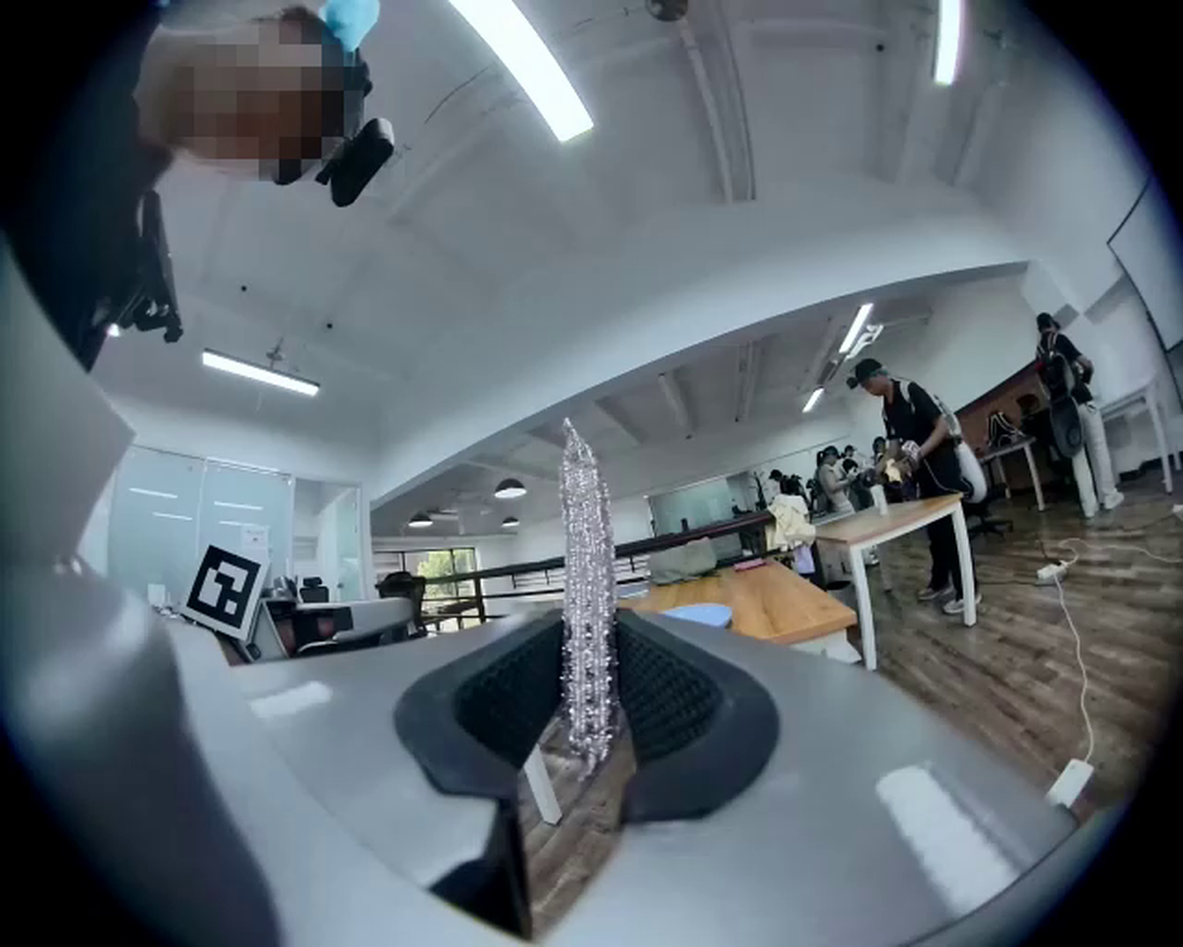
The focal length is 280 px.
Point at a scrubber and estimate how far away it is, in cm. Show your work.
Location: (586, 592)
Edges: (564, 598), (616, 597)
Apparent span = √((616 - 564)² + (598 - 597)²) = 52 px
Actual span ≈ 1.9 cm
Depth = focal length · actual span / apparent span = 280 · 1.9 / 52 = 10.2 cm
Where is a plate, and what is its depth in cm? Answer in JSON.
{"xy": [697, 613], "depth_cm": 71.9}
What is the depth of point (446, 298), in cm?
239.7
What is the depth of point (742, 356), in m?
3.985
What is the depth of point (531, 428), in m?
2.373
